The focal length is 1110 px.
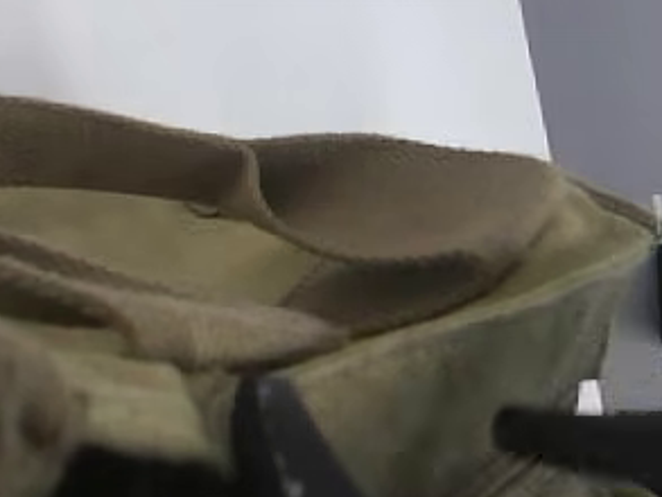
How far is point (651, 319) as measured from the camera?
1533 millimetres

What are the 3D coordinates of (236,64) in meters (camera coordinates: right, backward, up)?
(-0.035, -0.410, 0.069)

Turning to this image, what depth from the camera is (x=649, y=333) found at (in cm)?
154.0

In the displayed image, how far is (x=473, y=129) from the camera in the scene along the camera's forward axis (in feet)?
1.993

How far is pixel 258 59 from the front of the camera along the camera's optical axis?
16.71 inches

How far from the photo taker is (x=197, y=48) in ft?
1.276

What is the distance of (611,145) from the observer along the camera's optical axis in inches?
54.40

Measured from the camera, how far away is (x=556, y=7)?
1.370 meters

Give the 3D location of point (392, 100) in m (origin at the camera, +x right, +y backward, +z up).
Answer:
(0.028, -0.521, 0.069)

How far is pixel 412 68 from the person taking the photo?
54.3 centimetres

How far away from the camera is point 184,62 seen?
382 millimetres

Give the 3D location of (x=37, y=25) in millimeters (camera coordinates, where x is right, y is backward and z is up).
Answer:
(-86, -317, 66)
